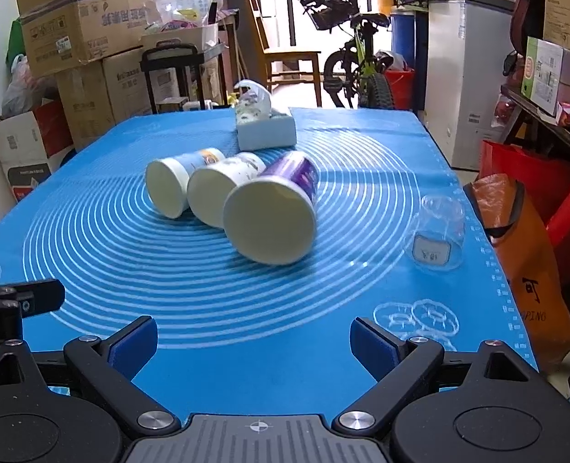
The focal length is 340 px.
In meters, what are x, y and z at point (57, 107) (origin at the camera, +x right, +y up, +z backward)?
(-0.786, 0.448, -0.947)

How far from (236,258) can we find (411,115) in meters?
0.54

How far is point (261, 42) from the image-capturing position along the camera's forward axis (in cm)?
183.3

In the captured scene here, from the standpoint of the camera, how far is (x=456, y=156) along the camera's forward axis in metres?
1.42

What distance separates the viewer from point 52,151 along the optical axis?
0.98 metres

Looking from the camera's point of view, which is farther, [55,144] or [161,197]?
[55,144]

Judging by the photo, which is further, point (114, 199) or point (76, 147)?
point (76, 147)

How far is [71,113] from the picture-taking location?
3.069 feet

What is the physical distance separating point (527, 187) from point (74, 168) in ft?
3.90

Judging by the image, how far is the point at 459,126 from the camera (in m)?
1.33

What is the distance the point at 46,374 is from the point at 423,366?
0.336 feet

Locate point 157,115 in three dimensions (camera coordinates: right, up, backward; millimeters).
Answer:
(-302, 280, -747)

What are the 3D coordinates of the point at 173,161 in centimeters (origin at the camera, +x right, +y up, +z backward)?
(-12.0, 7.7, -35.3)

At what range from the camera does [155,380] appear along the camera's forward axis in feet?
0.70

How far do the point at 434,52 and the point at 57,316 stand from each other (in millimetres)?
1947

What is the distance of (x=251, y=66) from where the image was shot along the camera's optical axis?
200.2 centimetres

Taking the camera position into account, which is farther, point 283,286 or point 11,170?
point 11,170

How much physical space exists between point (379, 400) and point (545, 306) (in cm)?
67.4

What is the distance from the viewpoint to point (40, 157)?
977 millimetres

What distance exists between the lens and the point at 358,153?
19.65 inches

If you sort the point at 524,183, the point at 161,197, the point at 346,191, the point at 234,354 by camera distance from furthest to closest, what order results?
the point at 524,183 > the point at 346,191 > the point at 161,197 > the point at 234,354

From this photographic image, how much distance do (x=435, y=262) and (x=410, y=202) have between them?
11.5cm

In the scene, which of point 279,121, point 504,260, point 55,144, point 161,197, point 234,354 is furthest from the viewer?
point 55,144
